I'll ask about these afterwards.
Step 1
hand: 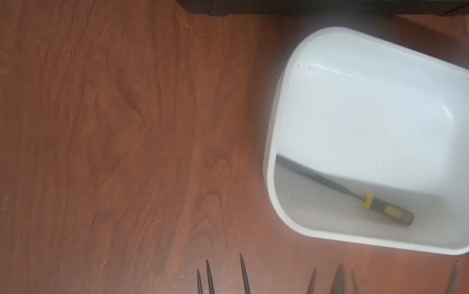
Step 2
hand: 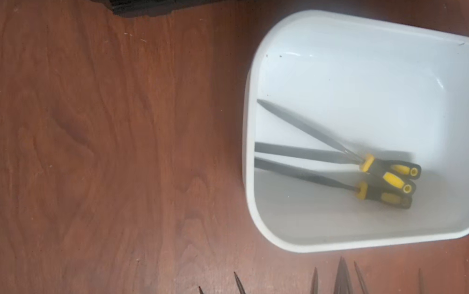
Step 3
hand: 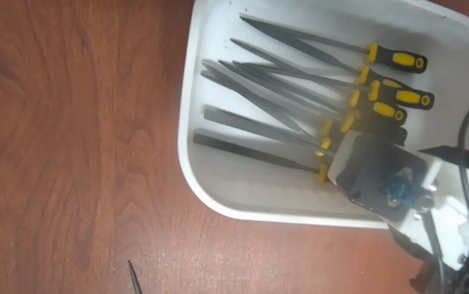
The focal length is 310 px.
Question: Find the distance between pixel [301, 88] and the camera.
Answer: 27.7 centimeters

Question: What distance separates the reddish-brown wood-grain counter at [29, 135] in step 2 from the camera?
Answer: 25.3 centimeters

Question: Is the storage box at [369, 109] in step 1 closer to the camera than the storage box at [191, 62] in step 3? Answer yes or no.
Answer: No

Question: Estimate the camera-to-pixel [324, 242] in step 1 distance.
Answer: 32.8 centimeters

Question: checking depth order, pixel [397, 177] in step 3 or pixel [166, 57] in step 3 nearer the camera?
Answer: Pixel [397, 177] in step 3

